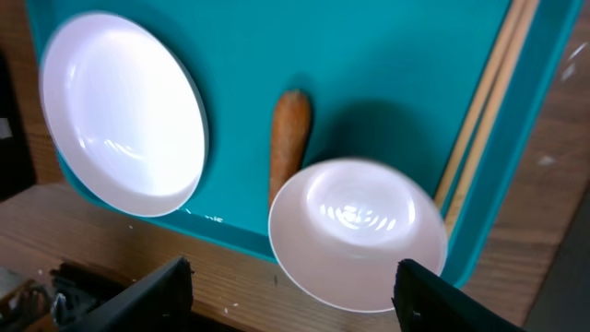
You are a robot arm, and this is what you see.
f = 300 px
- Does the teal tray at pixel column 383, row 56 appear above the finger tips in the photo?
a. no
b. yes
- b
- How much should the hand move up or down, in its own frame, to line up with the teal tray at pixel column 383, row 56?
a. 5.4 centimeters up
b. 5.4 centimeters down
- a
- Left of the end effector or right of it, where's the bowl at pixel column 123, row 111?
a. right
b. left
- b
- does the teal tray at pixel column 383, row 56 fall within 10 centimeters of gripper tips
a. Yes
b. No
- b
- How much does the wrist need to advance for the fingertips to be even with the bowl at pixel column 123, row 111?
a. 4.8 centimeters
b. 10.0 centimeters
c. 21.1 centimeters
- c
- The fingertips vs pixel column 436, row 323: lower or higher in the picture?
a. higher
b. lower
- a
